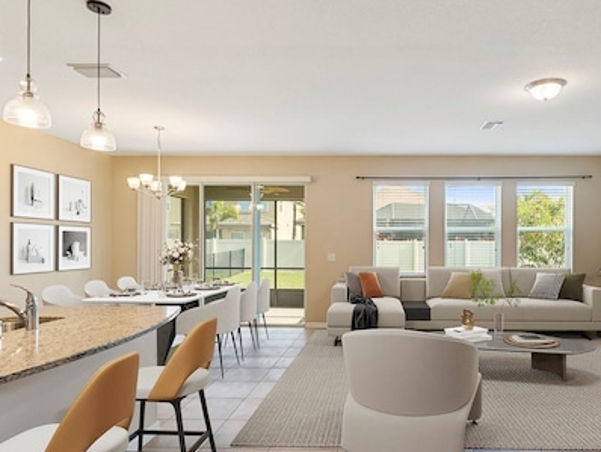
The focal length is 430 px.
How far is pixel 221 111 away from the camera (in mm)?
4800

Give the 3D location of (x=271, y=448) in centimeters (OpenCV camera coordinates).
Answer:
(-17, 147, 280)

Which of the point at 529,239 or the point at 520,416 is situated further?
the point at 529,239

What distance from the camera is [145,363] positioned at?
3148 mm

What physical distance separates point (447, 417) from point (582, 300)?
448 centimetres

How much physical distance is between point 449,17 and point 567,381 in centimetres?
340

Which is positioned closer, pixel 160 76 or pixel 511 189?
pixel 160 76

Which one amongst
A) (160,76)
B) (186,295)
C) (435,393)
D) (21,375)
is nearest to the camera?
(21,375)

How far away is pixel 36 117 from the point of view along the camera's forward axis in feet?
8.56

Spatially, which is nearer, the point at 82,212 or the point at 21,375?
the point at 21,375

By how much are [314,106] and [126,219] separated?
14.4ft

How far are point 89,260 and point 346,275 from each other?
387 cm

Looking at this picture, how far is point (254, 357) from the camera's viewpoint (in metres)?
5.14

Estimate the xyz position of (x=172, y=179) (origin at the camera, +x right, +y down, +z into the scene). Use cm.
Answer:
(-150, -56, 562)

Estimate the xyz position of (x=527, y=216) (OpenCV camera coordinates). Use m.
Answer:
(3.68, -0.15, 6.36)

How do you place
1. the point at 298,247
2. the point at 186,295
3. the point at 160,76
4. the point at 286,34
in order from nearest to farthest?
the point at 286,34
the point at 160,76
the point at 186,295
the point at 298,247

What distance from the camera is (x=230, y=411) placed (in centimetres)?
348

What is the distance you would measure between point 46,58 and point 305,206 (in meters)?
3.99

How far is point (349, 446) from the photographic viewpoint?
251 cm

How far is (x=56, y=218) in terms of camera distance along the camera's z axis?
249 inches

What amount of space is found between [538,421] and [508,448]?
55cm

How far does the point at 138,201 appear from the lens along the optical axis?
24.5ft

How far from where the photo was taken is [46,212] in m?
6.14
